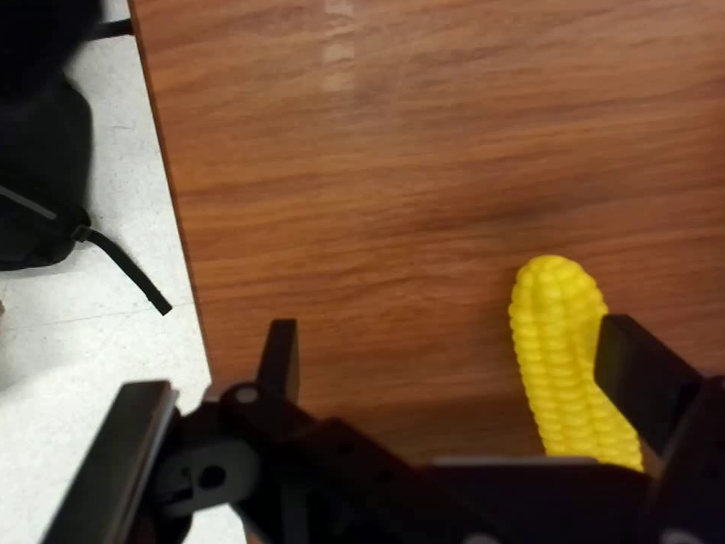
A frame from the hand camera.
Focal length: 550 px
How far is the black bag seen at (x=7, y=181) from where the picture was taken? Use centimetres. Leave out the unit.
84.9

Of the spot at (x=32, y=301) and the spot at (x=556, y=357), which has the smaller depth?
spot at (x=556, y=357)

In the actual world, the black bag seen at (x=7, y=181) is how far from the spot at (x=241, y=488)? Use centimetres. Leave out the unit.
92.0

